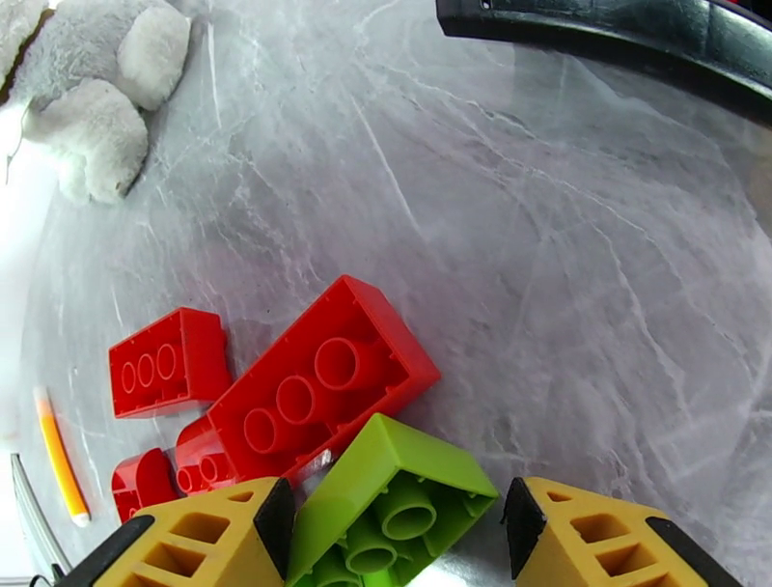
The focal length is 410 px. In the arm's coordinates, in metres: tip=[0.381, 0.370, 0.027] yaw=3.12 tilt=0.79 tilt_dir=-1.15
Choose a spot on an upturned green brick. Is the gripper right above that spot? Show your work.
Upturned green brick: pixel (406, 463)
Going straight down, the gripper lands at: (405, 499)
Offset right in the picture ~ 0.007 m
Offset up in the picture ~ 0.012 m
Picture right, in the arm's axes = (cos(yaw), sin(yaw)) = (cos(3.12), sin(3.12)) = (-1.000, 0.022)
Picture up, in the arm's axes = (-sin(yaw), cos(yaw)) = (-0.022, -1.000)
Move = offset right * picture right + offset up * picture up = 0.007 * (-1.000, 0.022) + 0.012 * (-0.022, -1.000) = (-0.007, -0.012) m
Target = tip + move = (0.381, 0.370) + (-0.007, -0.012) = (0.374, 0.358) m
Distance to move = sqrt((-0.007)**2 + (-0.012)**2) = 0.014 m
Lined up (within 0.02 m)? 0.014 < 0.02, so yes
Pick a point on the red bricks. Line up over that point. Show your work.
Red bricks: pixel (318, 387)
Going straight down, the gripper lands at: (405, 499)
Offset right in the picture ~ -0.022 m
Offset up in the picture ~ 0.028 m
Picture right, in the arm's axes = (cos(yaw), sin(yaw)) = (cos(3.12), sin(3.12)) = (-1.000, 0.022)
Picture up, in the arm's axes = (-sin(yaw), cos(yaw)) = (-0.022, -1.000)
Move = offset right * picture right + offset up * picture up = -0.022 * (-1.000, 0.022) + 0.028 * (-0.022, -1.000) = (0.021, -0.028) m
Target = tip + move = (0.381, 0.370) + (0.021, -0.028) = (0.402, 0.342) m
Distance to move = sqrt(0.021**2 + (-0.028)**2) = 0.035 m
Lined up already (within 0.02 m)? 0.035 >= 0.02, so no
